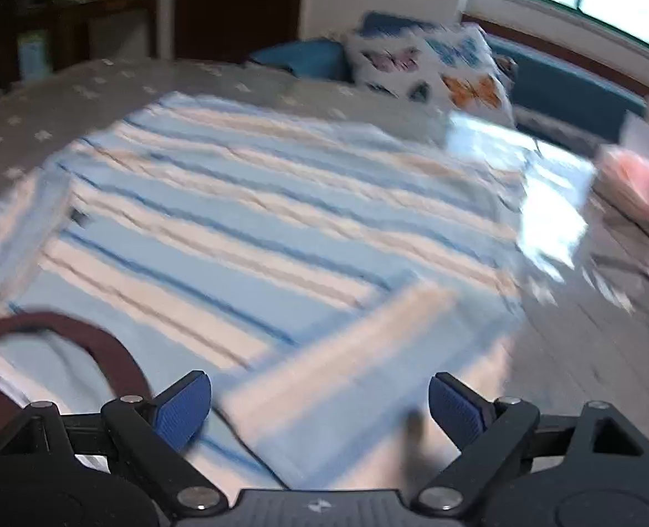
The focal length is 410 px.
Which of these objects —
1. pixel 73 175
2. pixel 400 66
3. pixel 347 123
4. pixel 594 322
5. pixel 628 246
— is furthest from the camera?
pixel 400 66

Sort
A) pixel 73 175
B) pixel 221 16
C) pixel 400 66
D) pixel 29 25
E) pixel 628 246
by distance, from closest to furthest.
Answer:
1. pixel 73 175
2. pixel 628 246
3. pixel 400 66
4. pixel 29 25
5. pixel 221 16

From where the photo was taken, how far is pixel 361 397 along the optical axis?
0.605 ft

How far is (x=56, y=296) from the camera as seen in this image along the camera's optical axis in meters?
0.203

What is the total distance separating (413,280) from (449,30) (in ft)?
5.372

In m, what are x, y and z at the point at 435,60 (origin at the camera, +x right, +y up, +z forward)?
(0.427, 0.786, 1.413)

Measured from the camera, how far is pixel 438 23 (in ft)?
5.609

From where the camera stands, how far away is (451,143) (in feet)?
1.540

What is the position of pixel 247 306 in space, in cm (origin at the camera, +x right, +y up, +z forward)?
(-4.2, -2.3, 22.2)

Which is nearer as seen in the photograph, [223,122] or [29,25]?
[223,122]

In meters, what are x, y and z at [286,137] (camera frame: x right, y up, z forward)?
(-0.038, 0.130, 0.408)

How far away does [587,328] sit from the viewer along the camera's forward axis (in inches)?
9.51

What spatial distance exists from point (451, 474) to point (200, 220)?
25.5 centimetres

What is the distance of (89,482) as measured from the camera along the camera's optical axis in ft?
0.170

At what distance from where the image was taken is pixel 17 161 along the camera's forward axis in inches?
13.46

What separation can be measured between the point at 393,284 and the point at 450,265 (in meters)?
0.048

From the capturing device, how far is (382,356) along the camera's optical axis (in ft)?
0.671

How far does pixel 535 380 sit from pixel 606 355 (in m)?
0.072

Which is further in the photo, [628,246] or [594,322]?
[628,246]

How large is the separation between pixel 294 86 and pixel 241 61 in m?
2.071

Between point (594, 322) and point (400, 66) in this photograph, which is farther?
point (400, 66)

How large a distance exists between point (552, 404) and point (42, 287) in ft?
0.996

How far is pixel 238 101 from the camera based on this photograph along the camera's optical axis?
1.643 feet
